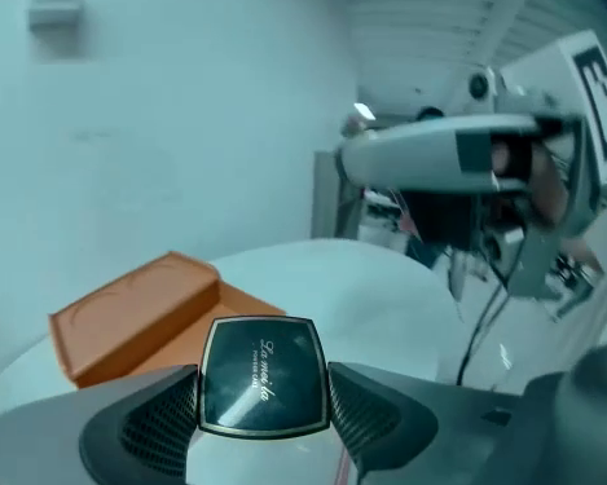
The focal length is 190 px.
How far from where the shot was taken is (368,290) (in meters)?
0.412

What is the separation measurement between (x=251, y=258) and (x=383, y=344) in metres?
0.359

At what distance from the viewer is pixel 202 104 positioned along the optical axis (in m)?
0.394

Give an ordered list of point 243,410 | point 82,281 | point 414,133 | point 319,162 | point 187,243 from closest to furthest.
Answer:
point 243,410, point 414,133, point 82,281, point 187,243, point 319,162

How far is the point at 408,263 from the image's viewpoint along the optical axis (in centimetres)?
55.0

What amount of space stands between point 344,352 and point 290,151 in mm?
767

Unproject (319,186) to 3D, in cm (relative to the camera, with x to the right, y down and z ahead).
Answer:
(8.7, -29.9, 106.5)

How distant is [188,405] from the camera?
0.183 feet

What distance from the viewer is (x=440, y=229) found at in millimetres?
131

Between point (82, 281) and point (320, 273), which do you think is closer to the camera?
point (82, 281)

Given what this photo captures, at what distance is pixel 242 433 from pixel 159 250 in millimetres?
439

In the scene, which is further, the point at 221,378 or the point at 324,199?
the point at 324,199

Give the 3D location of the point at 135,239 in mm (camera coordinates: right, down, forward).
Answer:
(-338, -17, 312)

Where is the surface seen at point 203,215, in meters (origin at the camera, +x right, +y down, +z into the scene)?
(-0.256, -0.078, 0.471)

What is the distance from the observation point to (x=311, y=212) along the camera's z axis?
1.121 meters

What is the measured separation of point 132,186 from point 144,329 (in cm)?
28.7

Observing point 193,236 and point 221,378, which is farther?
point 193,236

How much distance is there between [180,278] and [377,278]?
0.417 metres

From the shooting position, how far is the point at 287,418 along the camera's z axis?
6.2cm

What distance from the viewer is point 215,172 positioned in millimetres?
480

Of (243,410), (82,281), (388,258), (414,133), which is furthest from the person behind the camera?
(388,258)

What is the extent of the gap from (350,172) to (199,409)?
139mm

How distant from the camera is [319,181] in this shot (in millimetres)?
1057
